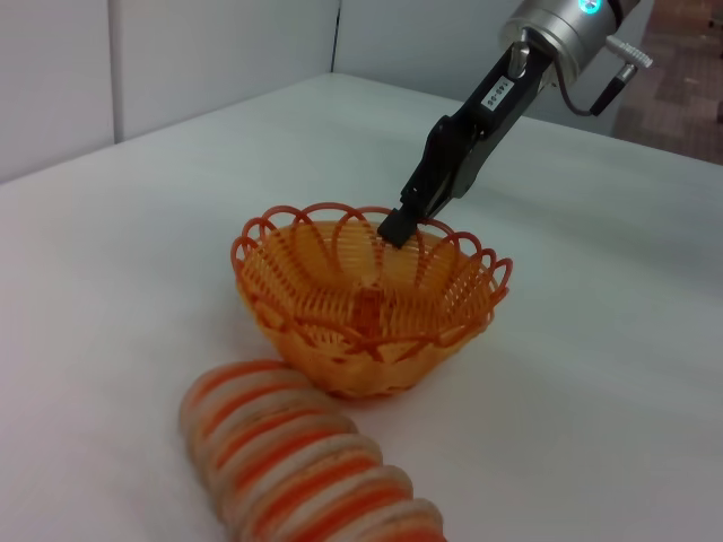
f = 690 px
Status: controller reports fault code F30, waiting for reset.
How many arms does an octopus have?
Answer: Eight arms
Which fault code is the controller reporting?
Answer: F30
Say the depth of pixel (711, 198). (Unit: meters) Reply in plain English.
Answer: Around 0.662 m.
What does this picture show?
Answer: A robot arm's black gripper reaches to the rim of an orange woven basket on a white table, with a striped, bread-like object in front.
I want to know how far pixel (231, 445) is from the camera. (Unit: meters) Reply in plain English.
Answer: The camera is 0.260 m from pixel (231, 445).
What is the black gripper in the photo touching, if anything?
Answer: The rim of the basket
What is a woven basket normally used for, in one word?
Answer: Storage
